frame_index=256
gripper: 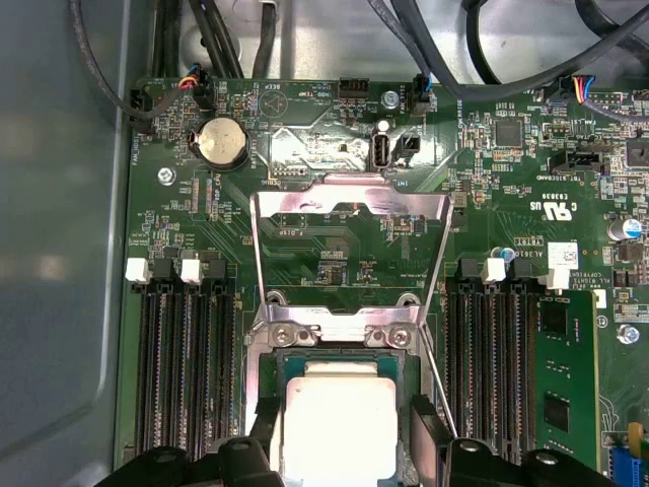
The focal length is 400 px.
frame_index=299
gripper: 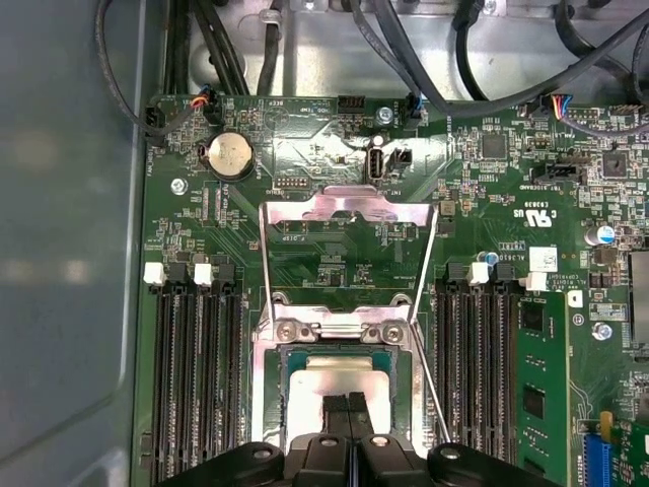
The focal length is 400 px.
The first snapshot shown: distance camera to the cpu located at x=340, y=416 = 0.152 m
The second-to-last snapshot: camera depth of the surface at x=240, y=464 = 0.093 m
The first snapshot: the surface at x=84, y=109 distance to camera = 0.141 m
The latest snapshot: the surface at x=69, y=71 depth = 0.132 m
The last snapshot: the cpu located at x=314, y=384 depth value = 0.171 m
